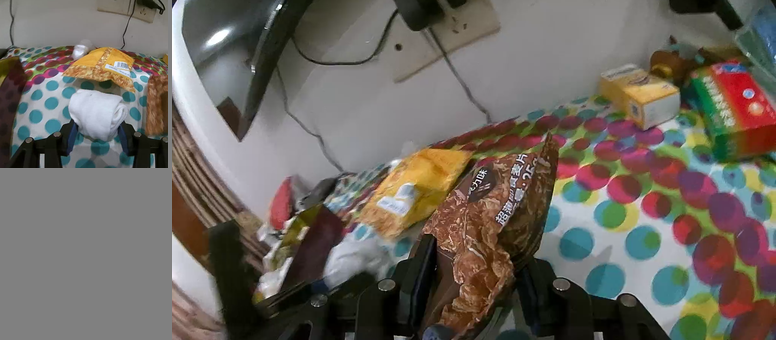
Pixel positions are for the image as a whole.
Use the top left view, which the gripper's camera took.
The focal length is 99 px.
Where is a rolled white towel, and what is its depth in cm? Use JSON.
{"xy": [97, 113], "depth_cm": 8.8}
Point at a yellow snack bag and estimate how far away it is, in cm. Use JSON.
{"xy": [103, 64], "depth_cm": 15.3}
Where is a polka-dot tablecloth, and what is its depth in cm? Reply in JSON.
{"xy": [47, 100], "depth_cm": 14.6}
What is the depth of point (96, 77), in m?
0.145
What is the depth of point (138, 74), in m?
0.214
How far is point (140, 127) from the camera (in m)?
0.131
